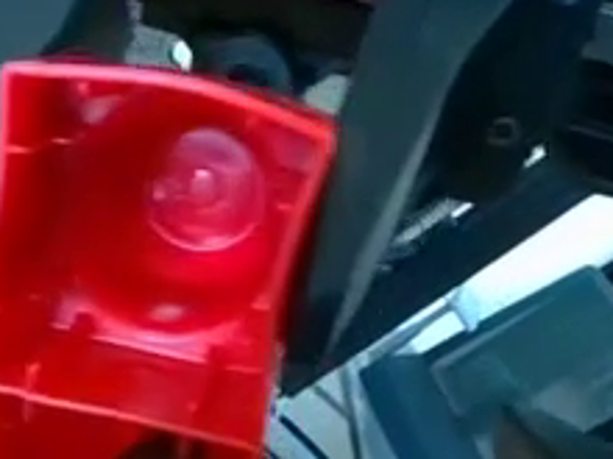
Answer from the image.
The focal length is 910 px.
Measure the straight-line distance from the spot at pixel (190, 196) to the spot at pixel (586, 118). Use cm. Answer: 9.4 cm.
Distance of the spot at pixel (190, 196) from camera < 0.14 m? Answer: Yes.
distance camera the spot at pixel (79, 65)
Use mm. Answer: 87 mm.
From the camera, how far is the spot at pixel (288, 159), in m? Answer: 0.095 m.
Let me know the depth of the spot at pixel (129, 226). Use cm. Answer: 9.6 cm.
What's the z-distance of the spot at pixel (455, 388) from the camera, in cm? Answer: 292.1 cm.
